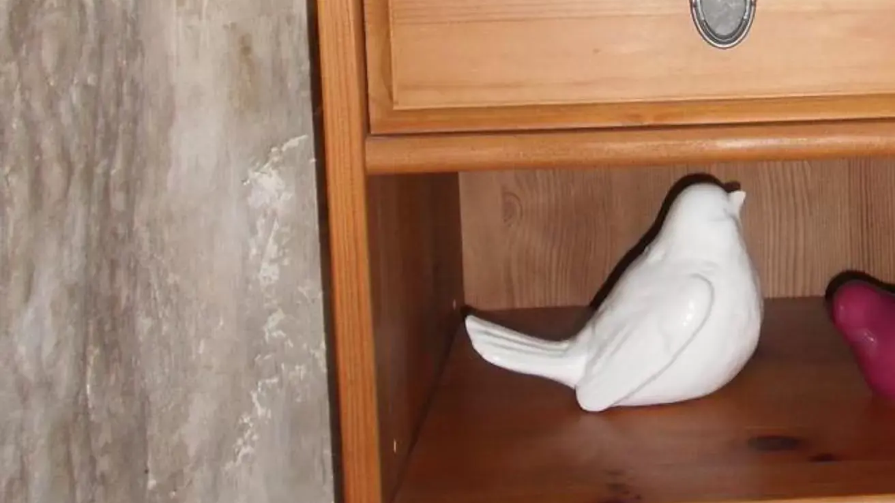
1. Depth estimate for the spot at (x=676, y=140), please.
Roughly 4.3 feet.
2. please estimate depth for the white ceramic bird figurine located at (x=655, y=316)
Roughly 4.8 feet.
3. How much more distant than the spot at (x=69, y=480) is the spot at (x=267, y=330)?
Roughly 0.8 feet.
